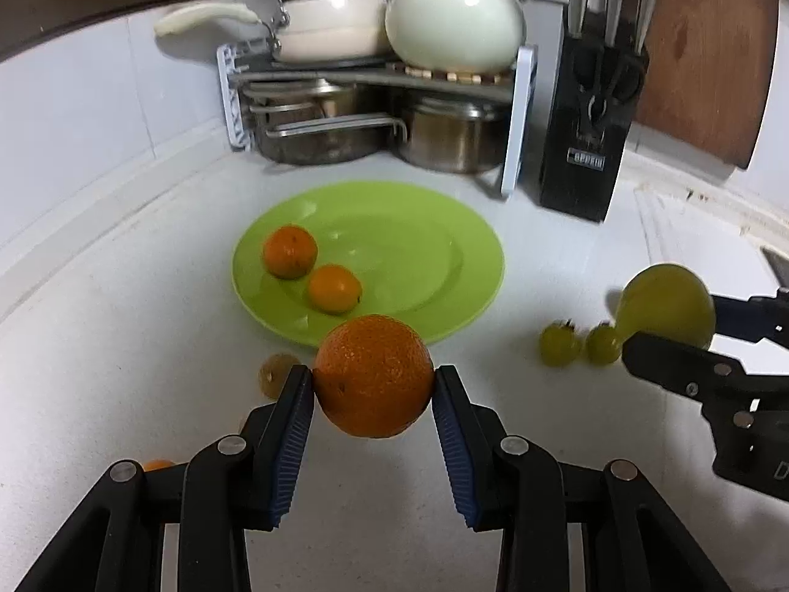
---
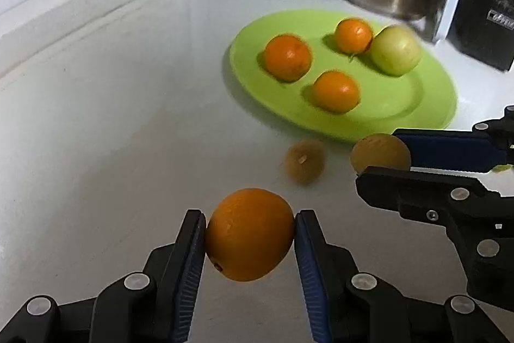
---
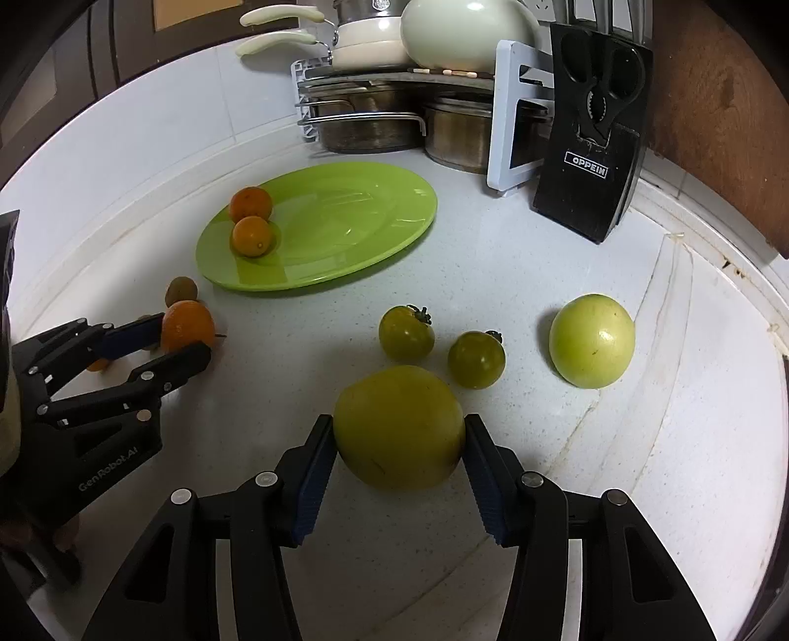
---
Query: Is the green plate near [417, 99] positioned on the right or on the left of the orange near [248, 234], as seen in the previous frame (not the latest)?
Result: Right
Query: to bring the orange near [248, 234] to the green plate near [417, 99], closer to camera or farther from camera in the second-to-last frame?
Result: Farther
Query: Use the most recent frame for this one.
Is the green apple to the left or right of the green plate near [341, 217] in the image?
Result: Right
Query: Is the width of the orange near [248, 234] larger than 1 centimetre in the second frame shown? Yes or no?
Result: Yes
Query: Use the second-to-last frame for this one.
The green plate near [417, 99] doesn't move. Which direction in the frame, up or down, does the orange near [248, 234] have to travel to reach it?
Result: Up
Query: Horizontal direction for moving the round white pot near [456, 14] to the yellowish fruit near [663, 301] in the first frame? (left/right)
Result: Right
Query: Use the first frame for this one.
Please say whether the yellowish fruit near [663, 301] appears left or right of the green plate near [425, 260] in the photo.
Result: Right
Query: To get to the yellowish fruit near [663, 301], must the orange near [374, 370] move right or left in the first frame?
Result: Right
